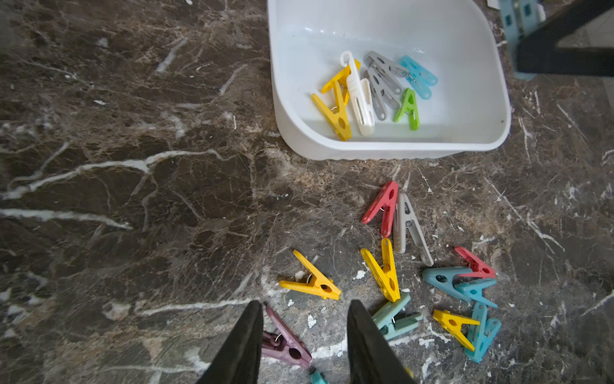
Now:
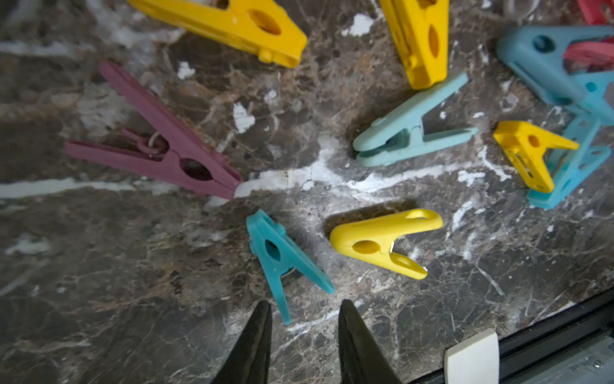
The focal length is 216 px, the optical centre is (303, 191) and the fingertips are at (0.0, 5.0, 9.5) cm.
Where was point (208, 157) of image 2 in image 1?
[299, 346]
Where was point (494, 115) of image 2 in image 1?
[430, 305]
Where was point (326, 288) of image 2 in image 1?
out of view
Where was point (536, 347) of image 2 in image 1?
out of view
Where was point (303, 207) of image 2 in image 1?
[338, 367]
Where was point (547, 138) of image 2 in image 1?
[459, 320]
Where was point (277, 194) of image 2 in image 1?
[324, 360]
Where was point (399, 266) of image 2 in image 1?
out of view
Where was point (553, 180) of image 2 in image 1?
[472, 344]
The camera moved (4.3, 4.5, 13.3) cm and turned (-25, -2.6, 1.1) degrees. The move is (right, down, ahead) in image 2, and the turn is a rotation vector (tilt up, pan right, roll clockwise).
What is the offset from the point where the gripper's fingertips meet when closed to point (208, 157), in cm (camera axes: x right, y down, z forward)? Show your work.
Same point in image 1: (299, 346)
Lens distortion: small
Corrected for the turn = (299, 346) rotated by (25, 2.6, -1.1) degrees = (310, 232)
Shift in x = 310 - 208 = 102 px
Pixels from centre = 310 - 303 = 7 px
Depth = (focal length * move right - pixels from centre * move ahead) / shift = (216 * 4.3 - 7 * 13.3) / 102 = (928.8 - 93.1) / 102 = 835.7 / 102 = 8.2 cm
Right of the camera = (x - centre x) * depth / focal length = (208 - 303) * 8.2 / 216 = -3.6 cm
Down from the camera = (y - centre y) * depth / focal length = (157 - 191) * 8.2 / 216 = -1.3 cm
Offset = (right, down, depth) - fingertips = (-3.6, -1.3, 8.2) - (0.0, 5.0, 9.5) = (-3.6, -6.3, -1.3) cm
Would the fingertips close on that exact spot? no
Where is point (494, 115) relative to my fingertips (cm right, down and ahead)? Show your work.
Same point in image 1: (430, 305)
Lens distortion: small, but non-square pixels can throw off triangulation
Depth by eye ≈ 12.1 cm
Right of the camera ≈ 10.8 cm
Down from the camera ≈ -4.0 cm
Offset = (right, down, depth) - fingertips = (10.8, -4.0, 12.1) - (0.0, 5.0, 9.5) = (10.8, -9.0, 2.6) cm
Would the fingertips close on that exact spot? no
